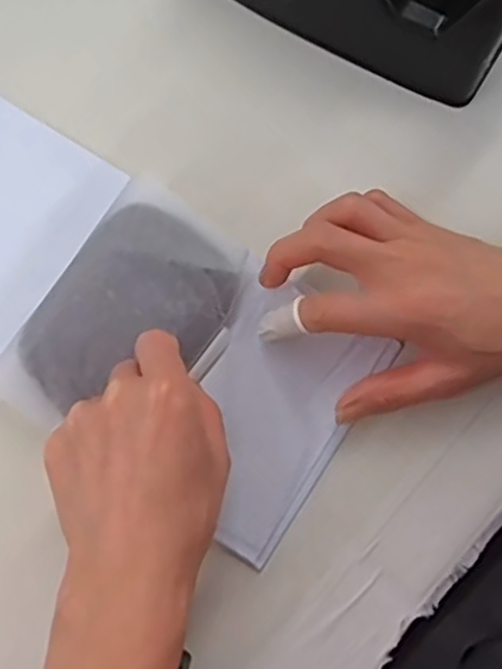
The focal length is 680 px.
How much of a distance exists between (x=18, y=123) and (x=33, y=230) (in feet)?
0.23

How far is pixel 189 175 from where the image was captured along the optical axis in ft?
1.32

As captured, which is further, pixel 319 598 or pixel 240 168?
pixel 240 168

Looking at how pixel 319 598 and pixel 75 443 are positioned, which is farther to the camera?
pixel 319 598

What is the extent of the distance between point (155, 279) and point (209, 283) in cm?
2.8

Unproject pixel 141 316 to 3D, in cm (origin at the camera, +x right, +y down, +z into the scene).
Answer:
(-5.8, -1.0, 35.2)

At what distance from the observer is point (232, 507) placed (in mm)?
360

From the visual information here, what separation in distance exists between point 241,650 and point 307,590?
1.76 inches

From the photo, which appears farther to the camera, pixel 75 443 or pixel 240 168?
pixel 240 168

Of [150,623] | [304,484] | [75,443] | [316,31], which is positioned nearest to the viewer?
[150,623]

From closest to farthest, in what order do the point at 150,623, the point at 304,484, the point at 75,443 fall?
the point at 150,623
the point at 75,443
the point at 304,484

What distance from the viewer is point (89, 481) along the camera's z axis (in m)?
0.29

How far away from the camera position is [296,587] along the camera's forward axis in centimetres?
36.8

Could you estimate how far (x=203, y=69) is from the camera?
1.320ft

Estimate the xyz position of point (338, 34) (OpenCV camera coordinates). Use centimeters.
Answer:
(5.1, -17.8, 39.7)

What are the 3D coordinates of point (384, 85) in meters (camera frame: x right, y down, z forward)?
(0.080, -0.151, 0.410)

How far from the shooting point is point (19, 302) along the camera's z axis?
383mm

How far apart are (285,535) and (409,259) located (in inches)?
6.19

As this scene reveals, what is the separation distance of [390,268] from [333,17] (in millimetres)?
159

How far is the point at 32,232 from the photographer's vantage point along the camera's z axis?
0.39m

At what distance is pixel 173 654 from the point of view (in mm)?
272

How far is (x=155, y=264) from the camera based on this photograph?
0.35 m

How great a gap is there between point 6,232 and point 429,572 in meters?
0.30
